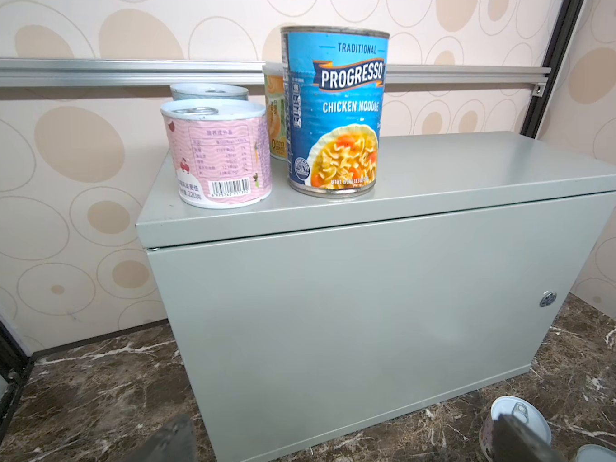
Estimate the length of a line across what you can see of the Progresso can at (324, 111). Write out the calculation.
Actual size: about 7.3 cm
Opposite edges: (288, 110), (380, 113)
Size in pixels = sqrt((380 - 288)^2 + (113 - 110)^2) = 92 px
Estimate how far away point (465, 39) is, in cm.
64.2
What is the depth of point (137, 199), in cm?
52.4
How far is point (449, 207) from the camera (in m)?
0.296
